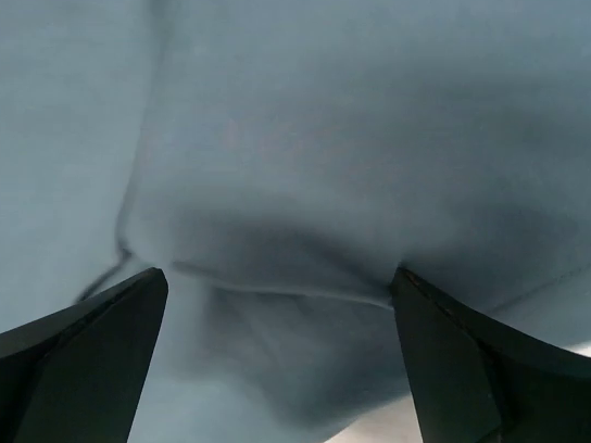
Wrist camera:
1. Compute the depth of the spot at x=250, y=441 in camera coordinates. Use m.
Looking through the camera, the spot at x=250, y=441 is about 0.193 m away.
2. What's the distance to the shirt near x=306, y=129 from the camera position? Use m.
The shirt near x=306, y=129 is at a depth of 0.142 m.
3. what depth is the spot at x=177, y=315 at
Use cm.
The camera is separated from the spot at x=177, y=315 by 18.1 cm.
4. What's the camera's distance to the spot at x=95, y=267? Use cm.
Seen from the camera, the spot at x=95, y=267 lies at a depth of 19.0 cm.
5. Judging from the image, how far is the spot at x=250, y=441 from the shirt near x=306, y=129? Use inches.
The shirt near x=306, y=129 lies at a distance from the spot at x=250, y=441 of about 5.7 in.
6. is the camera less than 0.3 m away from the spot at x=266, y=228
yes
